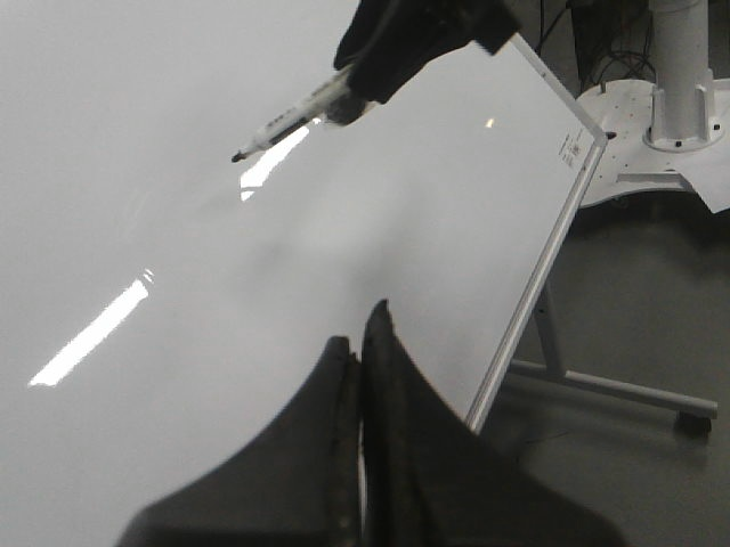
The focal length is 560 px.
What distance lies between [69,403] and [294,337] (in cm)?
15.2

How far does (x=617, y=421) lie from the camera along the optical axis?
1.226m

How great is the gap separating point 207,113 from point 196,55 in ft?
0.178

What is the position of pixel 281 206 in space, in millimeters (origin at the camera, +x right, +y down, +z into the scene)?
(-69, -34, 456)

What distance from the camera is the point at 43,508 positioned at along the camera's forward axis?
31.6cm

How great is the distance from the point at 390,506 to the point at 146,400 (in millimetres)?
326

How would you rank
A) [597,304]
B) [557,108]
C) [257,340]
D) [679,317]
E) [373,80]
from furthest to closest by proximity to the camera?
1. [597,304]
2. [679,317]
3. [557,108]
4. [257,340]
5. [373,80]

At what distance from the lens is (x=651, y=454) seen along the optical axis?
1.148 m

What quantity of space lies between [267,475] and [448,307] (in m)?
0.448

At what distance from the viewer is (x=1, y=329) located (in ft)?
1.097

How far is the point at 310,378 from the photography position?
104 mm

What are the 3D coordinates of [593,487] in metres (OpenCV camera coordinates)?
(0.457, 0.480, 1.132)

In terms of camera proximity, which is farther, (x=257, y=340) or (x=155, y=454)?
(x=257, y=340)

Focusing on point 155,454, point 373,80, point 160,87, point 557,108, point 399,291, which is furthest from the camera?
point 557,108

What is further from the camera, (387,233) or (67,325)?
(387,233)

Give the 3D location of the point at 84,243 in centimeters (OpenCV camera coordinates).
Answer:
(-18.6, -0.3, 37.3)

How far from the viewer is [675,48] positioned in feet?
4.276

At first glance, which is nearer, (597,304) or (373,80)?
(373,80)

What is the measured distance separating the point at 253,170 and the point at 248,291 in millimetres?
103

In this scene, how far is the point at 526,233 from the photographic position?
1.934 feet

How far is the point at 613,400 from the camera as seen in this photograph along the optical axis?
126.6 centimetres

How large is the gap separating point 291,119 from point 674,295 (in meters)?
1.351

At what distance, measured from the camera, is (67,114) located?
39.5cm
